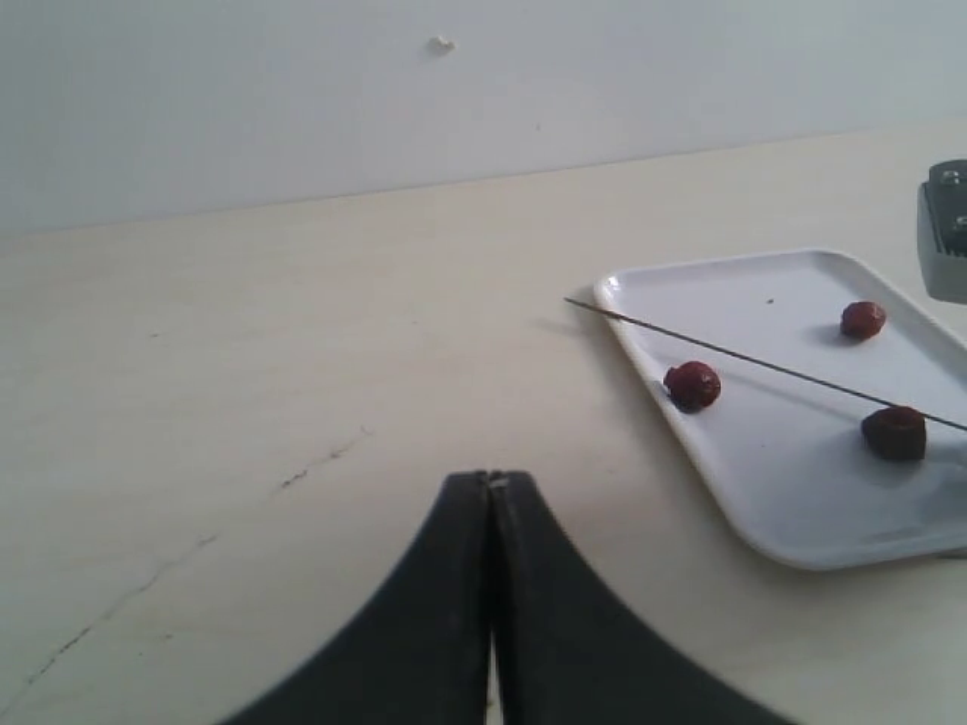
Is the gripper's left side, from the camera's view, the side facing the skewer located at column 727, row 352?
=> no
If the two vertical halves of the frame changed places, would the part of the tray located at column 784, row 514 be found to the right of the centre line?
=> no
